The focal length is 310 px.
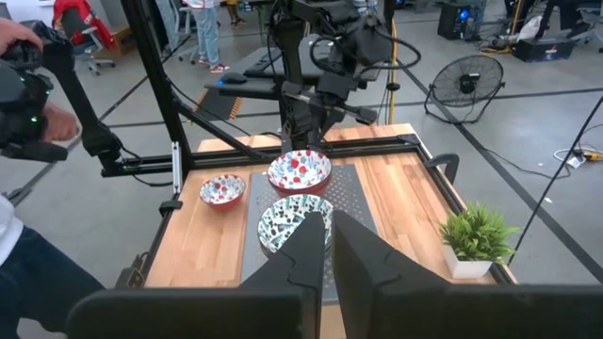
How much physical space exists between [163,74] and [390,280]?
0.862 meters

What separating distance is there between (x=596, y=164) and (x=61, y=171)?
13.661 feet

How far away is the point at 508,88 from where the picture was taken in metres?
3.246

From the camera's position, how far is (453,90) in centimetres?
266.2

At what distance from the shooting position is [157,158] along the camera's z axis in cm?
99.6

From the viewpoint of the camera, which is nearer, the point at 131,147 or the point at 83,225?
the point at 83,225

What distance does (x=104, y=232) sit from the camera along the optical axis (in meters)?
1.947

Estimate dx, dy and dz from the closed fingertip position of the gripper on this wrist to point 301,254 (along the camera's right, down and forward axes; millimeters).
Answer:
(-10, 1, -38)

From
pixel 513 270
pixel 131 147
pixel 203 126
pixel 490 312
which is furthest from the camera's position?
pixel 131 147

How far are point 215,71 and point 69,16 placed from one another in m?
2.163

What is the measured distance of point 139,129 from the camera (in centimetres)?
301.4

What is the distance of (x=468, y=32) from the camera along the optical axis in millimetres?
4520

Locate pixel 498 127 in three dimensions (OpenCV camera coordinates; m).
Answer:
(1.740, -0.380, 2.643)

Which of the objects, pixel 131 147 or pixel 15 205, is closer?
pixel 15 205

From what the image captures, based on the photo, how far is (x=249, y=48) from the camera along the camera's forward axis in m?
4.471

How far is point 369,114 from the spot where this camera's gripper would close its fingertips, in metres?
0.505

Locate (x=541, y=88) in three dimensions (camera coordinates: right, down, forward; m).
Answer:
(2.553, -0.867, 3.192)

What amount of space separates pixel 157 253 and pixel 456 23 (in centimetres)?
525.9

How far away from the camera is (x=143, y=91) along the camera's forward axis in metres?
3.798

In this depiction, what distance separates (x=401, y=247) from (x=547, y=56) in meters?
4.428

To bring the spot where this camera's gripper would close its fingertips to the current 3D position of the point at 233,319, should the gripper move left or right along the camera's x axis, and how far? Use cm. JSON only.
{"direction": "left", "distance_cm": 1.8}

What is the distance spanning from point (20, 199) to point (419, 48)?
485.5 centimetres

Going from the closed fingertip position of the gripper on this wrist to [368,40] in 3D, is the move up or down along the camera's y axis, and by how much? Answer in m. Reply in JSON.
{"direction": "up", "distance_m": 0.239}

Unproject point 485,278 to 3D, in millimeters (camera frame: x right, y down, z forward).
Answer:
(373, 214, 606)

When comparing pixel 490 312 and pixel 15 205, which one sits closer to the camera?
pixel 490 312

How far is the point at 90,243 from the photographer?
6.150ft

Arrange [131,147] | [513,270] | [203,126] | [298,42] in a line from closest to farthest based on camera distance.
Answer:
[298,42], [203,126], [513,270], [131,147]
